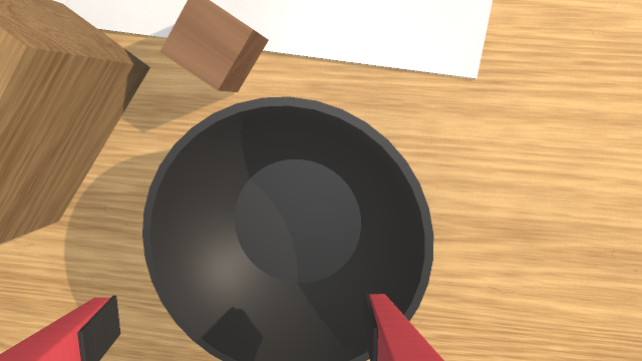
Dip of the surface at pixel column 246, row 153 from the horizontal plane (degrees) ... 45 degrees
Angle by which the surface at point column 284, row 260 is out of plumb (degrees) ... 90 degrees
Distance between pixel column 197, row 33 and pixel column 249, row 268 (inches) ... 3.9 in
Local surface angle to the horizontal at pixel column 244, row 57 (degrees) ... 90 degrees
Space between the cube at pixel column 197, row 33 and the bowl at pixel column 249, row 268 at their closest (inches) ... 0.4 in
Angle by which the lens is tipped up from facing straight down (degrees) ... 12 degrees
